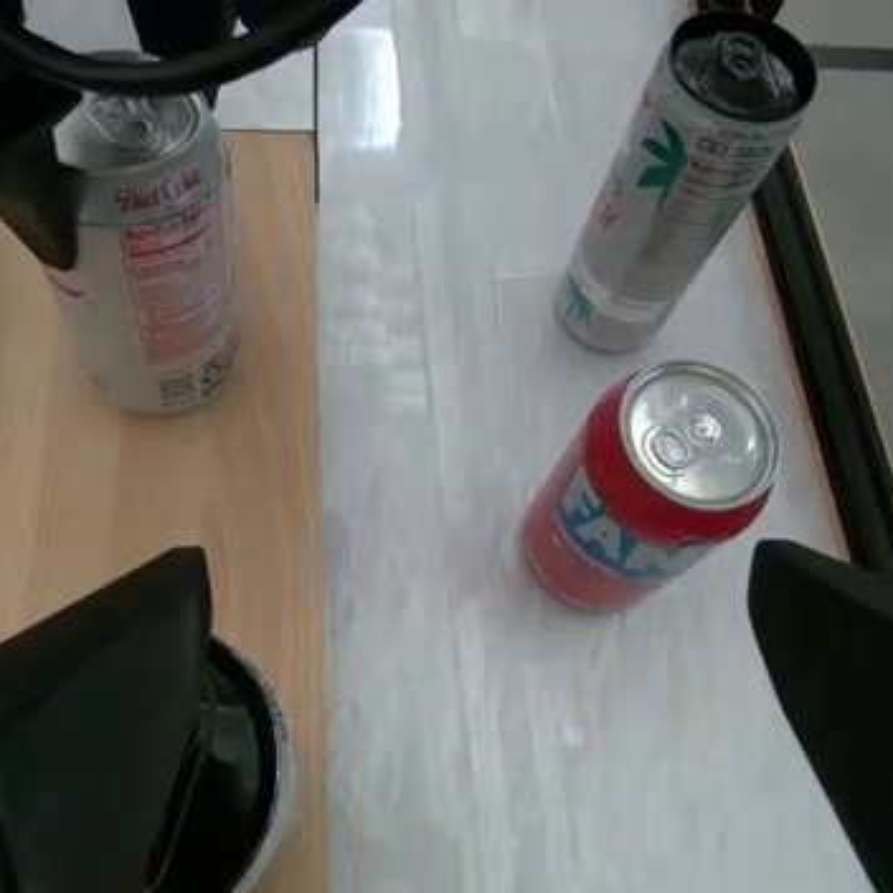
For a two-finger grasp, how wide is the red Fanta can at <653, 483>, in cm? 6.2 cm
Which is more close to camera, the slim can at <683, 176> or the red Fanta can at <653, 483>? the red Fanta can
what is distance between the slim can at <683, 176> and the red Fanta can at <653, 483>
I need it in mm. 129 mm
